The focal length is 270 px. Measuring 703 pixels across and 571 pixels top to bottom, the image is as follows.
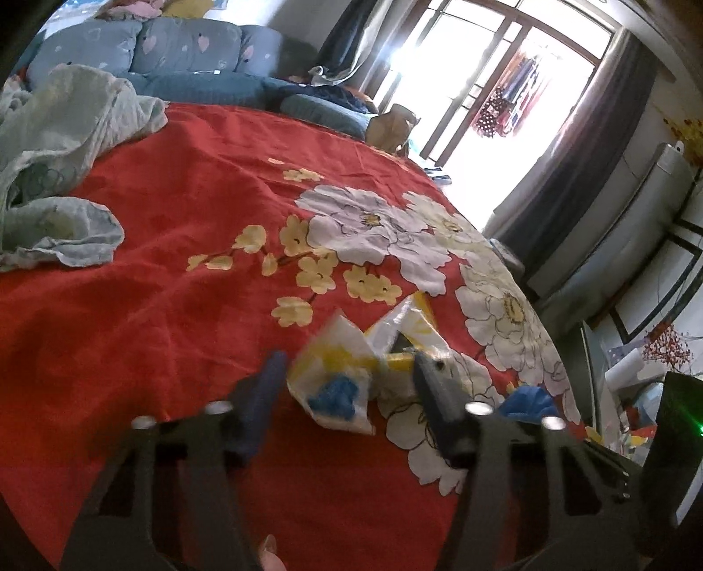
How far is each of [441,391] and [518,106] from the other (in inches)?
115.90

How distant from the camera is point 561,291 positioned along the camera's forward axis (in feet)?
4.698

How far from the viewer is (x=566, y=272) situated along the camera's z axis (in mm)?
1495

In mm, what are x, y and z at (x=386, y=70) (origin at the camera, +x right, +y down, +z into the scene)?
(346, -2097, 1965)

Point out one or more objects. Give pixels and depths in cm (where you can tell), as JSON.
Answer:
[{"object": "pale green crumpled cloth", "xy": [57, 175]}, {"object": "wad", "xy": [527, 402], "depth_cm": 14.9}, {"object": "red flowered bedspread", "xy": [175, 286], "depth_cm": 10.7}]

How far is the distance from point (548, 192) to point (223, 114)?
1.967 meters

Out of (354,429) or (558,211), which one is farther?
(558,211)

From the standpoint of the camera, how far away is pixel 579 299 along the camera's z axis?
1.328 meters

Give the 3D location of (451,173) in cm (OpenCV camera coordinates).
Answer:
(99.4, -112.8, 235.0)

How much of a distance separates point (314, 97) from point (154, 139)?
175.5cm

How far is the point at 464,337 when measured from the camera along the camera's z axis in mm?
204

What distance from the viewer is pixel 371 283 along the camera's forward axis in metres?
0.189

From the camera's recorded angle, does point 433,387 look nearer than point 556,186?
Yes

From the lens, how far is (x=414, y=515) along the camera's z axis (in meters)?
0.094

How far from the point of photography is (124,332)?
0.275 feet

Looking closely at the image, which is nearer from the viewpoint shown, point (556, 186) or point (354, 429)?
point (354, 429)

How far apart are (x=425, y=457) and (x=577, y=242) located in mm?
2138

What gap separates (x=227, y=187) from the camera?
0.177 meters
